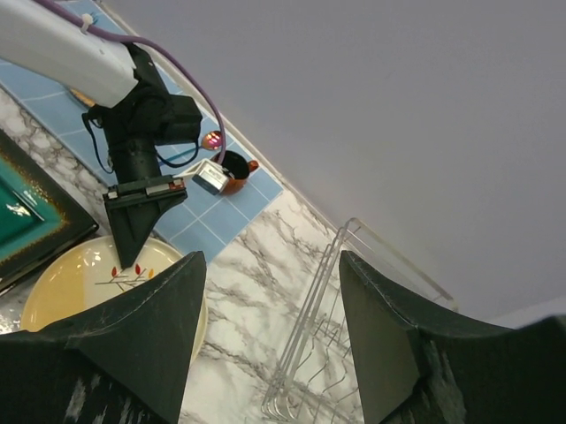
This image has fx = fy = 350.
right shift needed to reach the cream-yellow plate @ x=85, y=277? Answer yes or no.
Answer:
no
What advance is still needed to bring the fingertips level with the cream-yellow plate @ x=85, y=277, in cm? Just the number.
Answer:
14.1
